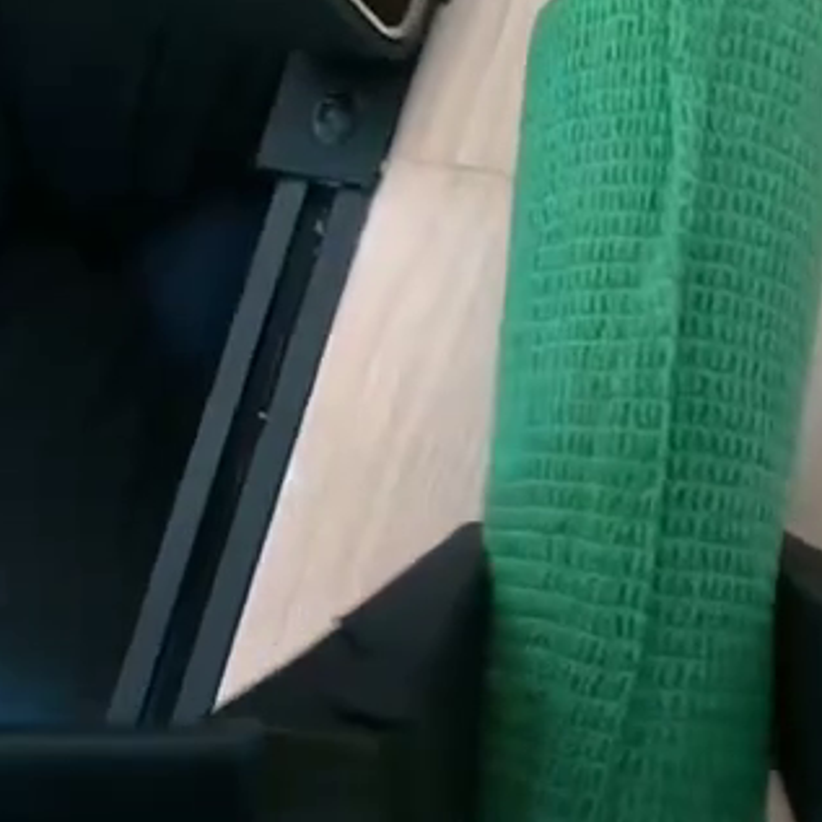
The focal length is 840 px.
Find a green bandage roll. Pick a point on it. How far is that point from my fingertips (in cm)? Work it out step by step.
Where the fingertips would meet: pixel (610, 552), depth: about 10.9 cm
Green bandage roll: pixel (662, 356), depth: about 8.1 cm
Ahead = object depth - fingertip depth = 8.1 - 10.9 = -2.8 cm
Right of the fingertips: about 0.2 cm
Down from the fingertips: about -2.4 cm
Straight-line distance = sqrt(ahead^2 + right^2 + down^2) = sqrt((-2.8)^2 + 0.2^2 + (-2.4)^2) = 3.7 cm
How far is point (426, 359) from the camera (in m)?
0.120
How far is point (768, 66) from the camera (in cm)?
8.2
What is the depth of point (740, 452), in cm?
8.1
